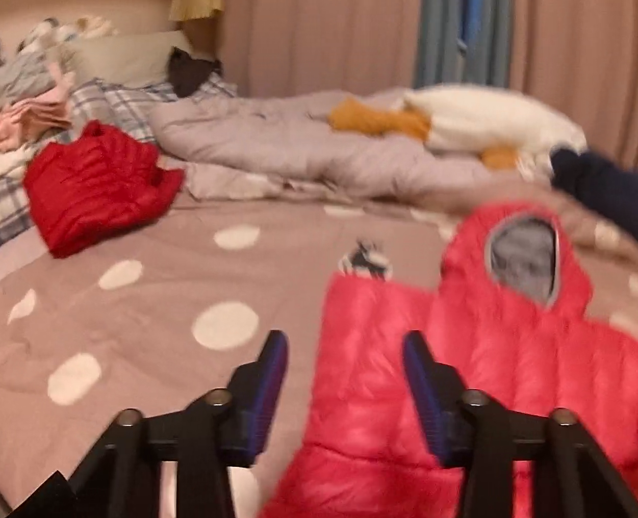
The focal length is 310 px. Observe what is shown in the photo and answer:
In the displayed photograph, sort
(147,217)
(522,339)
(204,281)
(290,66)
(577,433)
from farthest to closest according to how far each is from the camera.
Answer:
(290,66)
(147,217)
(204,281)
(522,339)
(577,433)

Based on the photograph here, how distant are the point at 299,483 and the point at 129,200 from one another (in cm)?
47.8

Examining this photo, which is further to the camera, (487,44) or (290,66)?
(290,66)

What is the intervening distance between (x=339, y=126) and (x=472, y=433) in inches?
31.56

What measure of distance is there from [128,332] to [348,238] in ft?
1.004

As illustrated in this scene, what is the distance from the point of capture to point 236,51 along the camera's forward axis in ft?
4.035

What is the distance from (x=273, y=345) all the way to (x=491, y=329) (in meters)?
0.184

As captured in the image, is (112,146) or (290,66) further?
(290,66)

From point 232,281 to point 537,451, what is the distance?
33.9cm

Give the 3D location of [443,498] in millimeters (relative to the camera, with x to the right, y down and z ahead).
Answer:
(69, 140, 133)

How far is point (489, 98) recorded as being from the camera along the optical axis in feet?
1.884

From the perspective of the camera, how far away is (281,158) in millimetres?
622

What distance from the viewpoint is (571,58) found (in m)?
0.716

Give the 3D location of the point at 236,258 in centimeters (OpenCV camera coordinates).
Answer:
(-10.5, 0.0, 39.3)

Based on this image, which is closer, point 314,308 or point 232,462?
point 232,462

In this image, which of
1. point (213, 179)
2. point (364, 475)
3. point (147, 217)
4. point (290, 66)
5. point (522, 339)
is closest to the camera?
point (364, 475)

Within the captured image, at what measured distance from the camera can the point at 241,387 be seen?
0.085m

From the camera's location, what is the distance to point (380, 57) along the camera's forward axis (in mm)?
1065

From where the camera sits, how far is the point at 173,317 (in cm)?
30.3

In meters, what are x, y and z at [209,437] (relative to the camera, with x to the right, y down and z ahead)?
(-0.027, 0.043, 0.064)

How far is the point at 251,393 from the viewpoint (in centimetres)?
8.2

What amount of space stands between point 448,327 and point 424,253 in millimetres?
206

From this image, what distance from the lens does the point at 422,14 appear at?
895 mm
